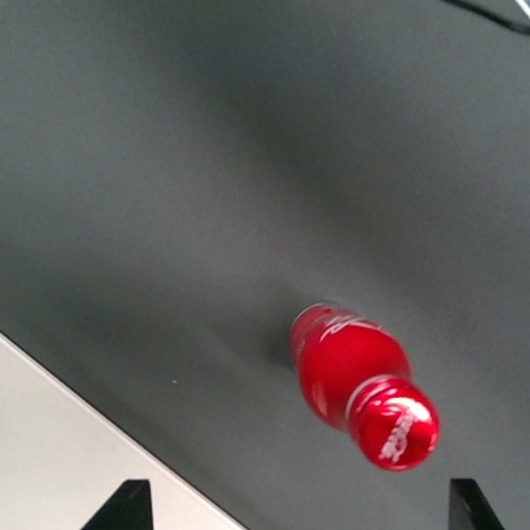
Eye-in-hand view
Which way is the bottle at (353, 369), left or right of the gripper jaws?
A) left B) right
B
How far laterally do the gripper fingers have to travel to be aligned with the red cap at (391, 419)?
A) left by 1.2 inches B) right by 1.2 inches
B
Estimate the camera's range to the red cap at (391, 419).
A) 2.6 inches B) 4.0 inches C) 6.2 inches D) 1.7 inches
C
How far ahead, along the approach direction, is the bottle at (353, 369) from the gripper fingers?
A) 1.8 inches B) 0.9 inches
A
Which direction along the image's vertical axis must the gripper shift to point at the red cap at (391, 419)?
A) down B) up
B
